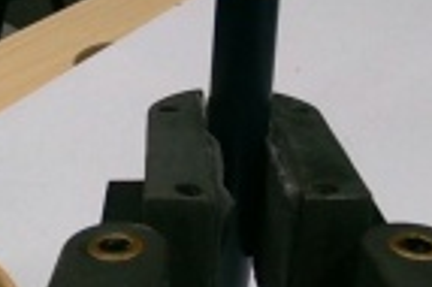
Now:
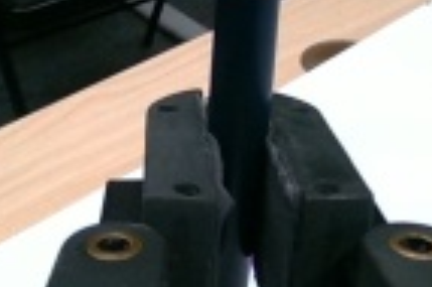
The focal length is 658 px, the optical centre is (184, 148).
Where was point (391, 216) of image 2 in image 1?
hidden
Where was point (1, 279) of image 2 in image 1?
out of view
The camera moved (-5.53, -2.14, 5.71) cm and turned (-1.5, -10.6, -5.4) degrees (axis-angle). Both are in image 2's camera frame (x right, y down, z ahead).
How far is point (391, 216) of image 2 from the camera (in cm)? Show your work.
Match in image 1: hidden, so can't triangulate
Estimated depth: about 27.6 cm
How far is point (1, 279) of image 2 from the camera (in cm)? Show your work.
Match in image 1: out of view, so can't triangulate
Estimated depth: about 26.2 cm
